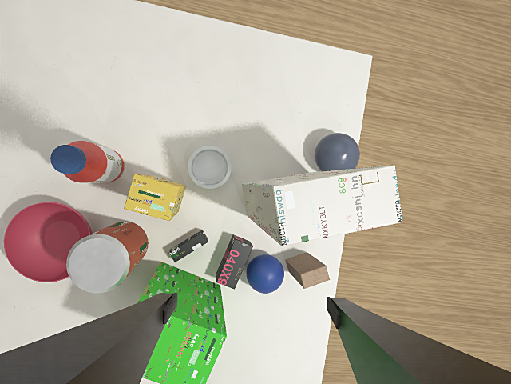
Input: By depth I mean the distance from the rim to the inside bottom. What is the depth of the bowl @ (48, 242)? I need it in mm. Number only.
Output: 40
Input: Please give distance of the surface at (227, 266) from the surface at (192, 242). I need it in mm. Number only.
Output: 62
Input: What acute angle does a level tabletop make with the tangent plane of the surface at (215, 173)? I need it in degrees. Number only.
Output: 0
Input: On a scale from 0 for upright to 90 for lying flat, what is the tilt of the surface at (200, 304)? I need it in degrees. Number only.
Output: 0
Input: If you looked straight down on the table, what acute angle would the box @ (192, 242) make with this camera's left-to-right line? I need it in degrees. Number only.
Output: 31
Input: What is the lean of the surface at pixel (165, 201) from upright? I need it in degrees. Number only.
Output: 90
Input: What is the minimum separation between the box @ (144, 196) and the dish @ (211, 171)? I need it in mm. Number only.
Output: 13
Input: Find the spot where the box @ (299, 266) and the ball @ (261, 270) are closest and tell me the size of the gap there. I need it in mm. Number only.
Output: 11
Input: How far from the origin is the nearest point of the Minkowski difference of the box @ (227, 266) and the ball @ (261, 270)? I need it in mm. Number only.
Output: 7
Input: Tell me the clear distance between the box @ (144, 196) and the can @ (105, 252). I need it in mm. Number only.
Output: 34
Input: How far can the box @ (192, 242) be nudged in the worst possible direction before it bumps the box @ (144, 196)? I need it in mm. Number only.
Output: 42
